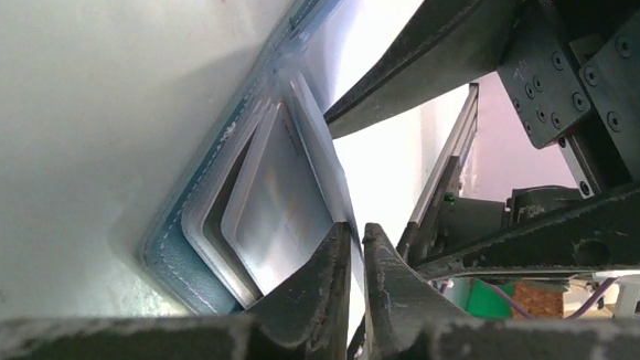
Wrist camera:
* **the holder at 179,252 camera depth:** 4.9 inches
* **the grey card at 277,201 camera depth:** 6.4 inches
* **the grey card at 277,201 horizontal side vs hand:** left
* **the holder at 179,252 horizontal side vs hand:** left
